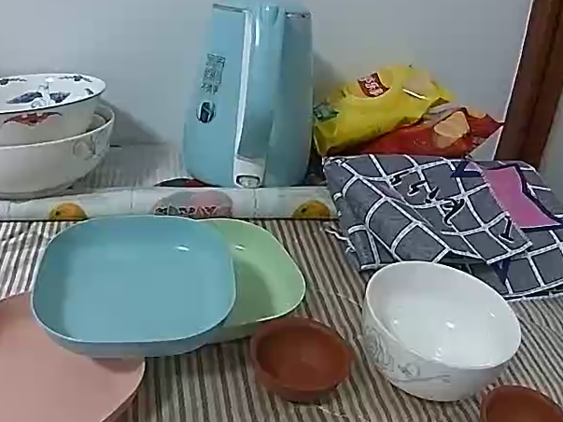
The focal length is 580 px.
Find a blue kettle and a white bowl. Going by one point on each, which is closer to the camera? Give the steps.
Blue kettle: pixel (249, 120), depth ≈ 51.7 cm
White bowl: pixel (436, 331), depth ≈ 44.2 cm
Compare the depths: 44.2 < 51.7
Answer: white bowl
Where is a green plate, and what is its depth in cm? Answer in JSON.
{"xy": [270, 281], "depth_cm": 49.6}
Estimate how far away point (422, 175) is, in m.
0.576
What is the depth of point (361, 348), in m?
0.450
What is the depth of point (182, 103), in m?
0.700
